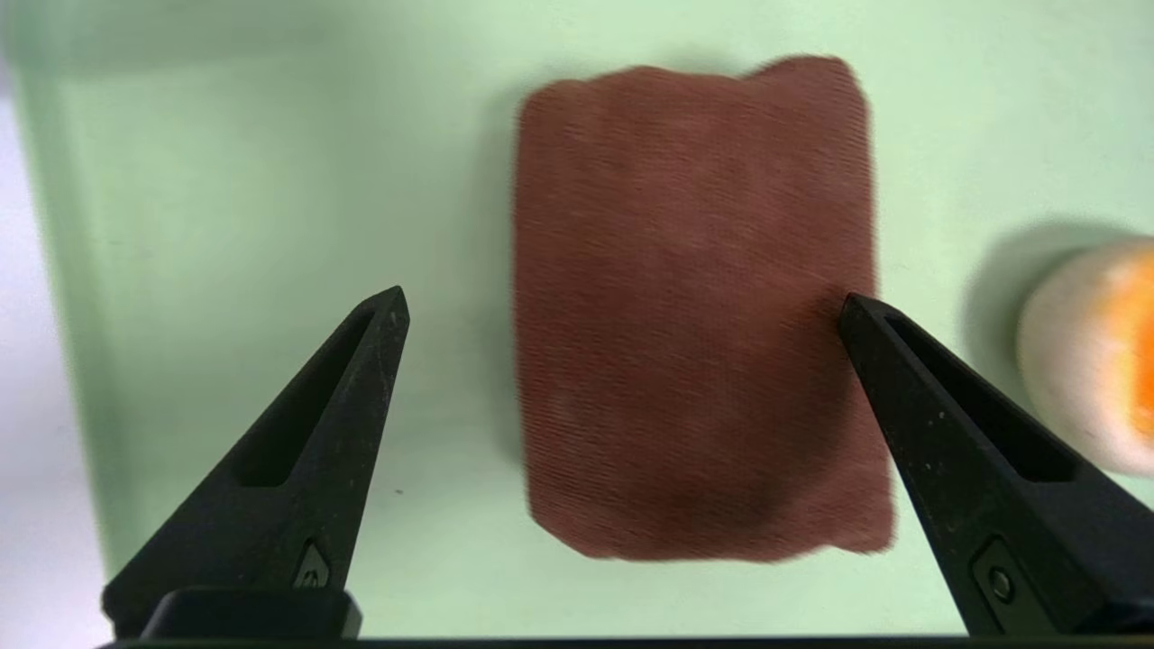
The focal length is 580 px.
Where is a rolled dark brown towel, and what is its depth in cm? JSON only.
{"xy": [695, 306], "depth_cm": 12.8}
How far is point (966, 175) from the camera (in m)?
0.178
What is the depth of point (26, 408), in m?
0.187
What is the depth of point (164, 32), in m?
0.178
